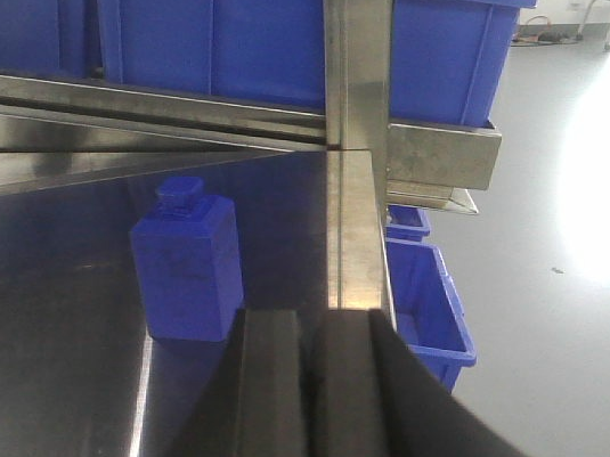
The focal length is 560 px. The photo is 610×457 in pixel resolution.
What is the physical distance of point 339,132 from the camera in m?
0.58

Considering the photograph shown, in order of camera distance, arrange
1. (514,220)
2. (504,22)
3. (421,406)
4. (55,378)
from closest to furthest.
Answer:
(421,406), (55,378), (504,22), (514,220)

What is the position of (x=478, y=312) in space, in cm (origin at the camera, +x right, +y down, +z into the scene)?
(45.5, 22.1, 149.8)

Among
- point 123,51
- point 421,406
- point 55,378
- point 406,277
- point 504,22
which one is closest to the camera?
point 421,406

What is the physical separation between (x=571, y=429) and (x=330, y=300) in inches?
40.39

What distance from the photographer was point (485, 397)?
1252 mm

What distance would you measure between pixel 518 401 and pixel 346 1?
40.00 inches

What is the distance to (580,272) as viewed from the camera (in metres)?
1.64

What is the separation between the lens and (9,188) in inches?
20.60

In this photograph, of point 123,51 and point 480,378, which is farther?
point 480,378

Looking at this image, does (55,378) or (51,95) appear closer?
(55,378)

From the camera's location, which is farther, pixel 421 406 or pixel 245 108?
pixel 245 108

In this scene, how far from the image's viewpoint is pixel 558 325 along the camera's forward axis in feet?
4.73

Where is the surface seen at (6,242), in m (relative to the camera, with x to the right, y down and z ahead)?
(-0.225, 0.010, 0.432)

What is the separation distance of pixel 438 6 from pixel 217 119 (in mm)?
263

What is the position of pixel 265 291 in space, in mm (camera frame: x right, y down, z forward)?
(-25, 40, 365)

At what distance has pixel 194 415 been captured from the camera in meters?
0.09

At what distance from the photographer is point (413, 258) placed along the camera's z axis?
125.3 centimetres

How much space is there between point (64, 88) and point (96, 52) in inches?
4.14

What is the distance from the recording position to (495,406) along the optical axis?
4.031 feet

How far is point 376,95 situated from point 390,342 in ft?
1.56

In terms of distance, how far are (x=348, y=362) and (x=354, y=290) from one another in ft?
0.90

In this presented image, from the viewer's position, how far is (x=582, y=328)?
56.06 inches
